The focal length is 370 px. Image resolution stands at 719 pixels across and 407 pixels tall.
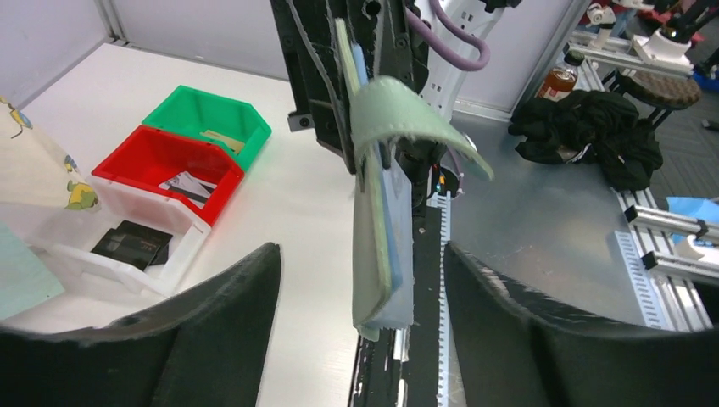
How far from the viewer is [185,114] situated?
0.693m

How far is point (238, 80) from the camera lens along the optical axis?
2.786 ft

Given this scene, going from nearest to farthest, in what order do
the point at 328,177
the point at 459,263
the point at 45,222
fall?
the point at 459,263 < the point at 45,222 < the point at 328,177

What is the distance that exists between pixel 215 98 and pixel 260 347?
0.660 metres

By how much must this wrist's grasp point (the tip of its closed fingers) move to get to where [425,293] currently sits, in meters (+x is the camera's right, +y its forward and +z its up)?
(0.096, 0.429, -0.122)

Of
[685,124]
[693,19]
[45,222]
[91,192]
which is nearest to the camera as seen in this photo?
[91,192]

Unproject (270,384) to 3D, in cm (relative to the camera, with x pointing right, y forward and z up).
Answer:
(-12.1, 46.9, -23.1)

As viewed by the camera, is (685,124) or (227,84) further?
(685,124)

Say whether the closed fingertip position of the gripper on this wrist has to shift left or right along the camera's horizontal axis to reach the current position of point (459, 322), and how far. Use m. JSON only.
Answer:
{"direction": "right", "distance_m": 0.033}

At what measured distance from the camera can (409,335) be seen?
0.532 m

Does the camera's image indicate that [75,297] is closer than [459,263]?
No

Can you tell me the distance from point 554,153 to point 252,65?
76.2cm

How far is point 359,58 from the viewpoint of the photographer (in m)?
0.136

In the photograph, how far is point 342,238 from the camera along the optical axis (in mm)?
622

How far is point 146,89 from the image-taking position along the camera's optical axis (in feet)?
2.564

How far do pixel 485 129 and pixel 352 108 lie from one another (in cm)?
82.4

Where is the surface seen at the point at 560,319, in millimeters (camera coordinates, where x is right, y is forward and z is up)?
(40, 74, -23)

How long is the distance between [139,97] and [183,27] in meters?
0.244

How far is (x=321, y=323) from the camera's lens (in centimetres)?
52.8

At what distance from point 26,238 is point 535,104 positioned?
942 millimetres

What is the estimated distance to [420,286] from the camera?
0.585 meters

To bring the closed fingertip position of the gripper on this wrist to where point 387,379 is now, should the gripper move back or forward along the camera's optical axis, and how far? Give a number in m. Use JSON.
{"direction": "forward", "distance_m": 0.343}

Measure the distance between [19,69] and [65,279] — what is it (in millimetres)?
482

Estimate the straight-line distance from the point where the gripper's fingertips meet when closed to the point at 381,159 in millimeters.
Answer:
55

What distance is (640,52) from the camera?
122.5 centimetres

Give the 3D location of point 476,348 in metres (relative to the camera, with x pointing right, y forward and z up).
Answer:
(0.031, 0.102, -0.040)

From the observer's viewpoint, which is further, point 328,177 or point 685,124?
point 685,124
